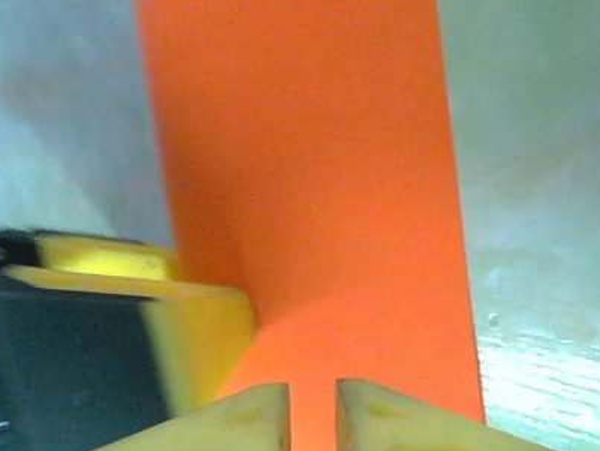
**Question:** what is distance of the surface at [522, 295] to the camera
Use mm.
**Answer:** 133

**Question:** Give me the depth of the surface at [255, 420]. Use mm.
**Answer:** 79

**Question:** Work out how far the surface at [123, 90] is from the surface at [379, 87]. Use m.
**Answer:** 0.117

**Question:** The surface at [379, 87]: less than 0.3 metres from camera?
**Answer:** Yes

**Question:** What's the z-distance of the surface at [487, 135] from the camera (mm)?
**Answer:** 129

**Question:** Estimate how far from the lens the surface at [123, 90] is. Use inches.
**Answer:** 8.7

